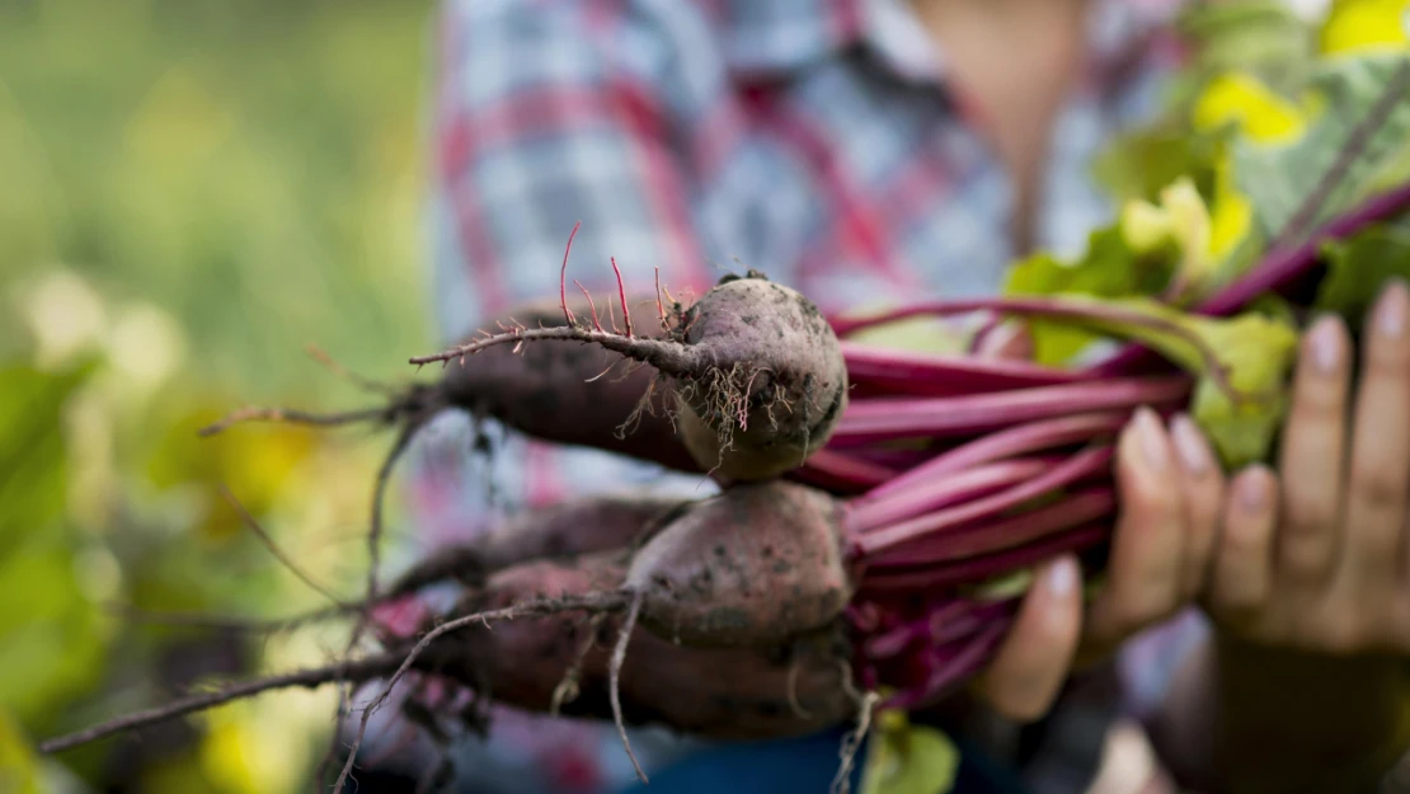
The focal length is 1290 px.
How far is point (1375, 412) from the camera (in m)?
0.47
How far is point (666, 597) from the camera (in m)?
0.37
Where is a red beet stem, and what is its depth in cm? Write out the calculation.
Location: (999, 409)
Endpoints: (835, 432), (1188, 386)
Size in the image = sqrt((1188 - 835)**2 + (432 - 386)**2) = 356 px
True size ~ 12.4 cm
Depth = focal length * true size / size in the image = 1290 * 12.4 / 356 = 44.9 cm
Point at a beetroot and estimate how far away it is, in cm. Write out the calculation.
Location: (725, 372)
Endpoints: (412, 360), (844, 398)
Size in the image = sqrt((844 - 412)**2 + (398 - 360)**2) = 434 px
True size ~ 11.5 cm
Depth = focal length * true size / size in the image = 1290 * 11.5 / 434 = 34.2 cm
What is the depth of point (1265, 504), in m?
0.47
